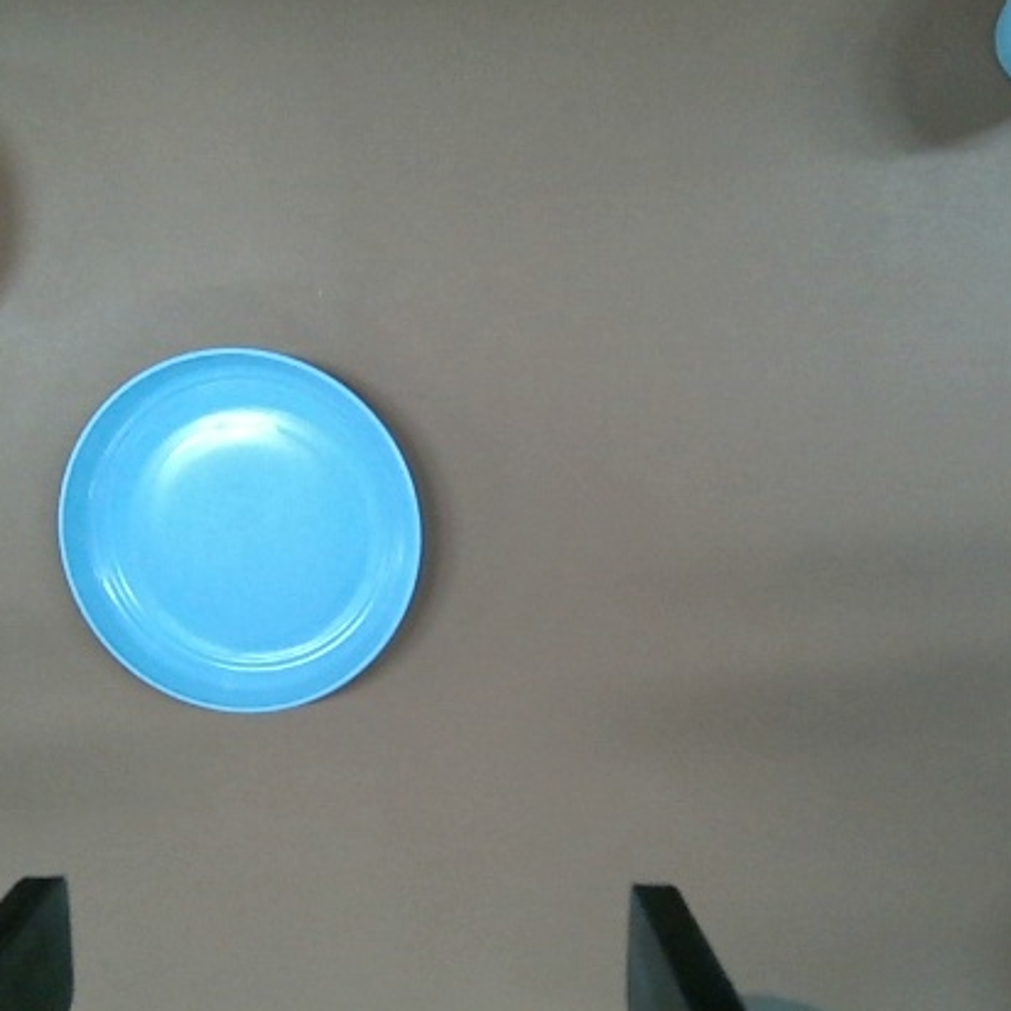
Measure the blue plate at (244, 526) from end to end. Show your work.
Real size ≈ 20.1 cm
Opposite edges: (57, 531), (423, 531)
Size in pixels = 423 − 57 = 366 px
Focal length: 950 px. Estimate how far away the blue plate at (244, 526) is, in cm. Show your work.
Distance = focal length × real size ÷ size in pixels = 950 × 20.1 ÷ 366 = 52.2 cm
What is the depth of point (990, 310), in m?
0.485
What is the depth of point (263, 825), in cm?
56.6
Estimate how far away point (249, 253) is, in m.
0.508
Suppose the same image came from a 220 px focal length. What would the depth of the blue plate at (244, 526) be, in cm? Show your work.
Distance = focal length × real size ÷ size in pixels = 220 × 20.1 ÷ 366 = 12.1 cm
